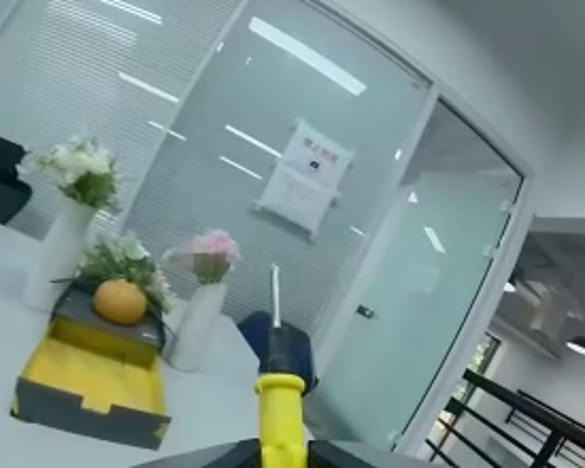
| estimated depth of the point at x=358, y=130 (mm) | 1692 |
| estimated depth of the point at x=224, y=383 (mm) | 638 |
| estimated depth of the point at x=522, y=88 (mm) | 2007 |
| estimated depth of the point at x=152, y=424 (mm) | 332 |
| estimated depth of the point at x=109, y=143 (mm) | 1362 |
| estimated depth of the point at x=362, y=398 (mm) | 2100 |
